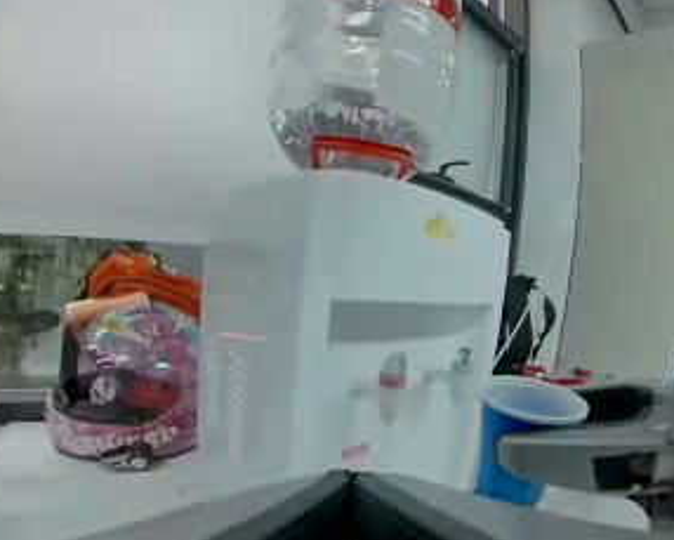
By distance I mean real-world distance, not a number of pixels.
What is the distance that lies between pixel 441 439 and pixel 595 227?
1155 mm

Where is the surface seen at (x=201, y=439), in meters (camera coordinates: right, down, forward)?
(-0.189, 0.231, 0.439)

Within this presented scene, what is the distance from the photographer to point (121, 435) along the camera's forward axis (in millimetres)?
462

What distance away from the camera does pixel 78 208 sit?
2.136 feet

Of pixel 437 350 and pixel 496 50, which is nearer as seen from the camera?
pixel 437 350

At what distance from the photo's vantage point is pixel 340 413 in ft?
1.023

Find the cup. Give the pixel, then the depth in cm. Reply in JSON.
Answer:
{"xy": [531, 418], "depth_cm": 17.4}

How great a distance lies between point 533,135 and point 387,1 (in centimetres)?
129.6

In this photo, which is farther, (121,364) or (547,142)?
(547,142)

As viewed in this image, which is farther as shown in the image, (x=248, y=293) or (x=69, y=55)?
(x=69, y=55)

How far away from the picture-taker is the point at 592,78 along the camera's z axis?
1143mm

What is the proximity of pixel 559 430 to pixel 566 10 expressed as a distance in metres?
1.843

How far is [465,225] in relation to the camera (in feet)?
1.132

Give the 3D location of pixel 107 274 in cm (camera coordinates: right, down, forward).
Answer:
(-42.1, 0.1, 59.2)

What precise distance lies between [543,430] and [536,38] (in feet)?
5.894

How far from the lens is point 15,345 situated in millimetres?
630

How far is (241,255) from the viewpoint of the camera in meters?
0.343

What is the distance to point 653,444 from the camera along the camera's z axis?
11.6cm
